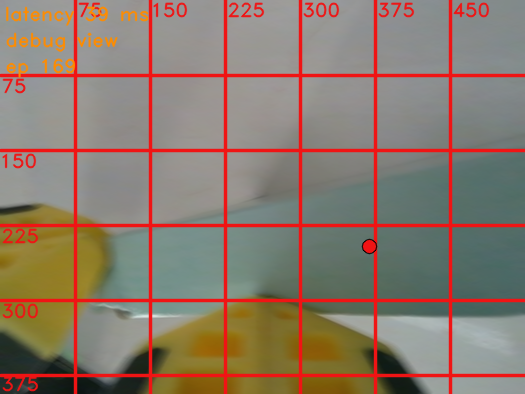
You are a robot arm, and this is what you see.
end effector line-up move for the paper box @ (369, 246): right by 2 centimetres, then up by 3 centimetres
